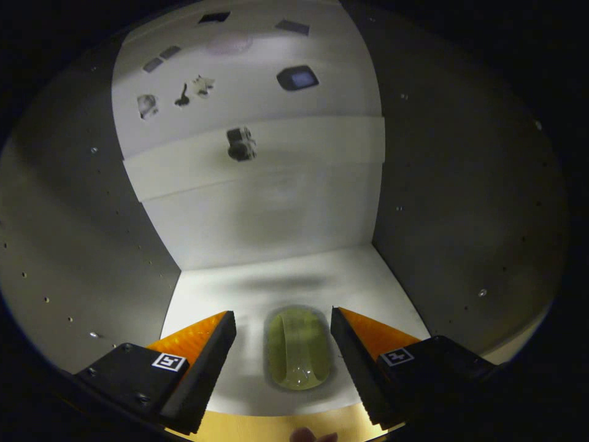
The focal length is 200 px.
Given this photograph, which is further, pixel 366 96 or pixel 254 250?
pixel 254 250

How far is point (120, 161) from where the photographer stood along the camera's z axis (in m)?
0.175

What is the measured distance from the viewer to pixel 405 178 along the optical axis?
8.22 inches

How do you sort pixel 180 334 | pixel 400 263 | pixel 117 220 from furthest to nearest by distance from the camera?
pixel 400 263 → pixel 117 220 → pixel 180 334

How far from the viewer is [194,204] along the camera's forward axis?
0.239m

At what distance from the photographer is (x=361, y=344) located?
0.085 meters

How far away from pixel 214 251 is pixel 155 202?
12.4 centimetres

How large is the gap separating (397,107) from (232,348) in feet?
1.221

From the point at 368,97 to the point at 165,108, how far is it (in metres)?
0.242

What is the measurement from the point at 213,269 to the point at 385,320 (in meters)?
0.273

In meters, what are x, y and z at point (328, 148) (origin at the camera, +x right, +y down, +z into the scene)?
(0.042, -0.100, 0.227)

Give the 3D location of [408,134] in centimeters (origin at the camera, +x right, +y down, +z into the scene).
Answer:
(12.7, -11.0, 17.8)

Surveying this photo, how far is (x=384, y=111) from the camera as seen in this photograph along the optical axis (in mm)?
200

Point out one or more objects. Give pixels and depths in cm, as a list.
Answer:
- cabinet (277,209): 26.4 cm
- small dark fitting (241,145): 20.8 cm

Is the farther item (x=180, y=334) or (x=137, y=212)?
(x=137, y=212)

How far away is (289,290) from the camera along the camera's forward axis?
0.259 meters

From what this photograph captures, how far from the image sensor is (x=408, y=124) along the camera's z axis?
0.557 feet

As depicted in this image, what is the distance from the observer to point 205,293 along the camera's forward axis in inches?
10.25
